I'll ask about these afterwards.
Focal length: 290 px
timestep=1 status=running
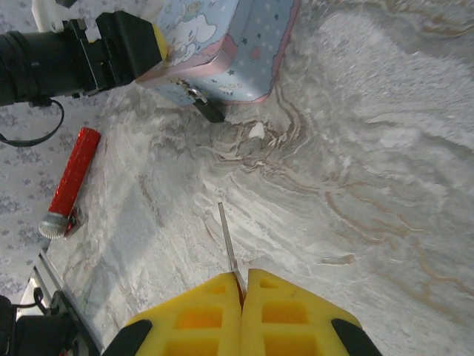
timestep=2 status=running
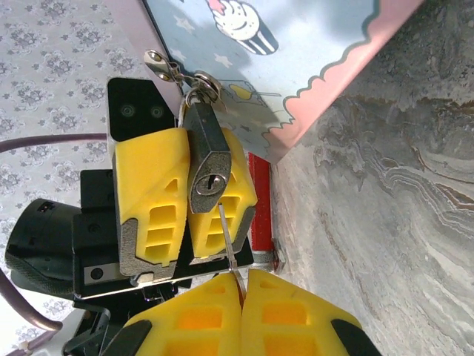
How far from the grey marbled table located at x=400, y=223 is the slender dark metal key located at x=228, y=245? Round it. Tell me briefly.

About 11 centimeters.

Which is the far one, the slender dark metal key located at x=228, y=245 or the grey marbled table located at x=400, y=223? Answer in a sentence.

The grey marbled table sits farther back.

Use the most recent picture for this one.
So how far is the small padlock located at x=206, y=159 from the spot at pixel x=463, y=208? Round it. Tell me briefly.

Best guess: 11 centimeters.

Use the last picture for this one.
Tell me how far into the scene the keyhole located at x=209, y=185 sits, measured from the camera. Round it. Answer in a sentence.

I'd say 10 centimeters.

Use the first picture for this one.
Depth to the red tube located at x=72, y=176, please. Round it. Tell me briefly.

58 centimeters, roughly.

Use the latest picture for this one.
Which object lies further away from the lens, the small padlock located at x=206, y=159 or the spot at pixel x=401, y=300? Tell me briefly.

The spot at pixel x=401, y=300.

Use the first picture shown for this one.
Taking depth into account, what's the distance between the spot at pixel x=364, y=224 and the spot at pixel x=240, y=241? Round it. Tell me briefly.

Straight line: 11 centimeters.

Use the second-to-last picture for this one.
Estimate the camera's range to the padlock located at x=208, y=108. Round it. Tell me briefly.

Close to 32 centimeters.

